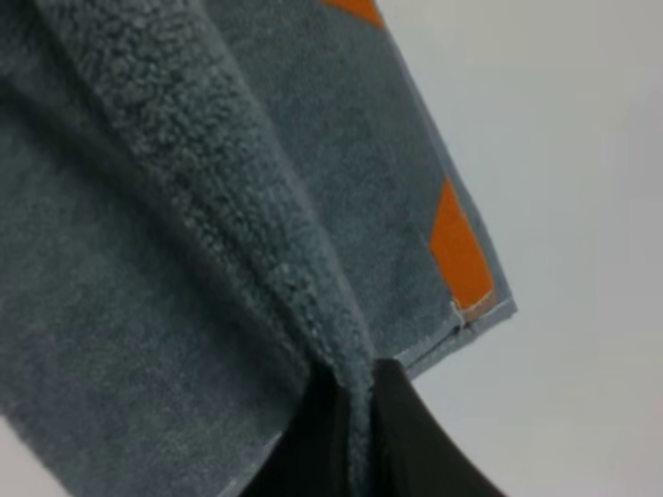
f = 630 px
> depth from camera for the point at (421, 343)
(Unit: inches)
Close to 9.0 inches.
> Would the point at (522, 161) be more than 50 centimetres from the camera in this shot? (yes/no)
no
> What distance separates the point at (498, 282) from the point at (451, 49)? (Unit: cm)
About 8.7 centimetres.
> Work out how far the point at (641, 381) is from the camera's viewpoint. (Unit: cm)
It's 26.5 centimetres away.
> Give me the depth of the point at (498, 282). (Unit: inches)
Approximately 9.4 inches.
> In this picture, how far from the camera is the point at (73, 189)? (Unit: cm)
Maybe 18.9 centimetres.
